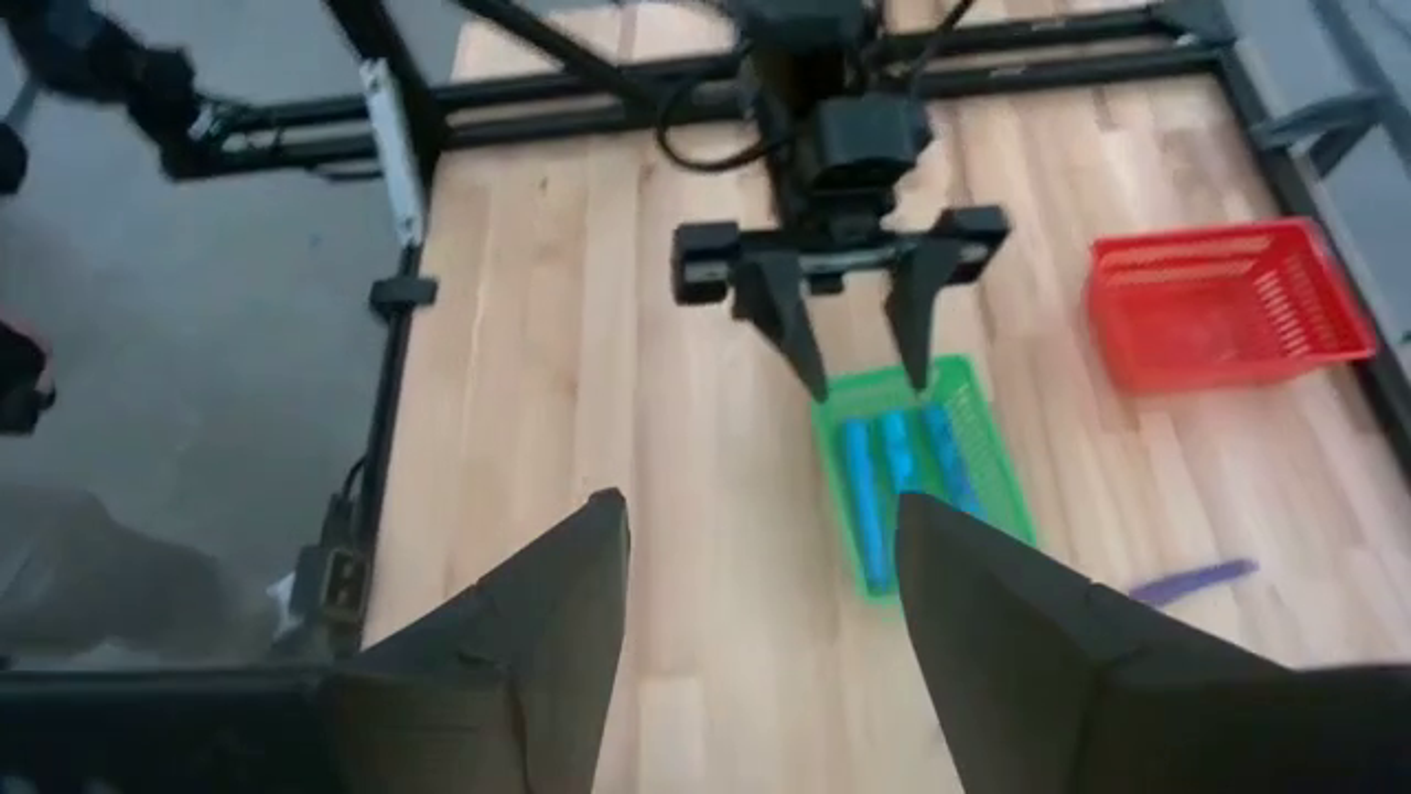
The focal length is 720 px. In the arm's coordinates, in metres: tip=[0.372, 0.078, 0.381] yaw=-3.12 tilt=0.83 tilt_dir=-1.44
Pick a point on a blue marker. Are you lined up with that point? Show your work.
Blue marker: at (854, 428)
Spot straight below the gripper: (789, 702)
Error right in the picture ≈ 0.057 m
Error up in the picture ≈ 0.181 m
Picture right, in the arm's axes = (cos(yaw), sin(yaw)) = (cos(-3.12), sin(-3.12)) = (-1.000, -0.022)
Picture up, in the arm's axes = (-sin(yaw), cos(yaw)) = (0.022, -1.000)
Move = error right * picture right + error up * picture up = 0.057 * (-1.000, -0.022) + 0.181 * (0.022, -1.000) = (-0.053, -0.182) m
Goal = tip + move = (0.372, 0.078) + (-0.053, -0.182) = (0.319, -0.104) m
Length of the move = sqrt((-0.053)^2 + (-0.182)^2) = 0.190 m
Lined up (within 0.02 m)? 0.190 >= 0.02, so no
